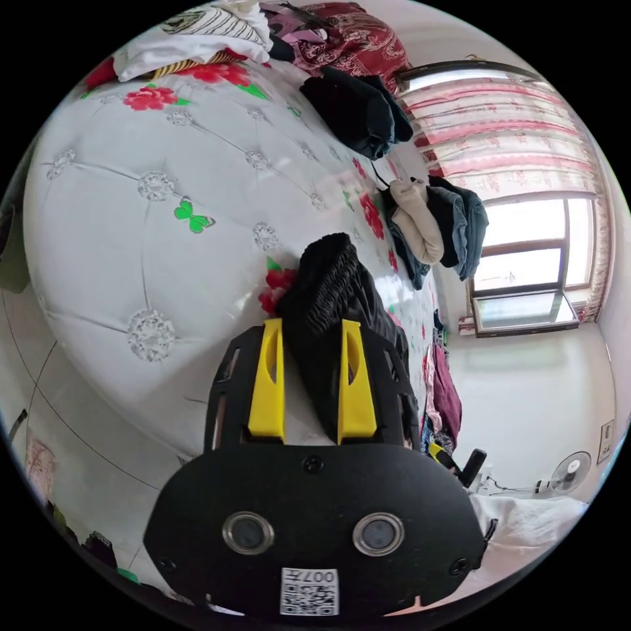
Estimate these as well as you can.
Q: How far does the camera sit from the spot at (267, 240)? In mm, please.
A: In camera coordinates, the spot at (267, 240) has a depth of 188 millimetres.
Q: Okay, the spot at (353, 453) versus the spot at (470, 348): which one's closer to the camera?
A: For the spot at (353, 453) versus the spot at (470, 348), closer to the camera is the spot at (353, 453).
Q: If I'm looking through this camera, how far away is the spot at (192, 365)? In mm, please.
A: Along the camera's viewing axis, the spot at (192, 365) is 119 millimetres out.
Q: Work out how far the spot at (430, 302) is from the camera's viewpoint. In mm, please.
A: The camera is separated from the spot at (430, 302) by 1200 millimetres.
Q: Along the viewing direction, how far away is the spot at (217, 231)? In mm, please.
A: The distance from the camera to the spot at (217, 231) is 144 millimetres.
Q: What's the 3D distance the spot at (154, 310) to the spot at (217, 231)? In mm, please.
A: The straight-line distance between the spot at (154, 310) and the spot at (217, 231) is 90 millimetres.
